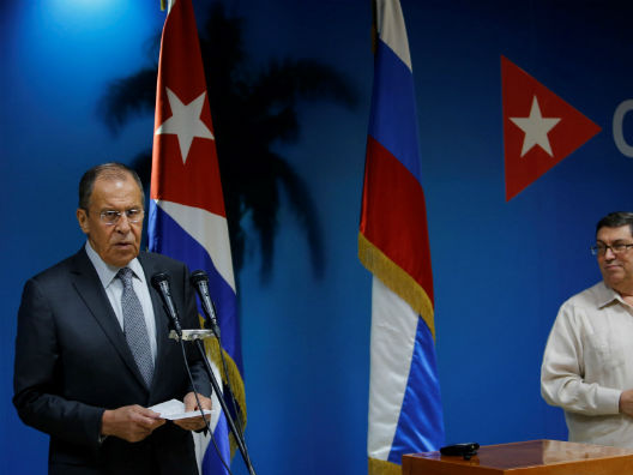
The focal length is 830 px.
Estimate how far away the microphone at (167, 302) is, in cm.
205.7
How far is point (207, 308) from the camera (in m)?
2.06
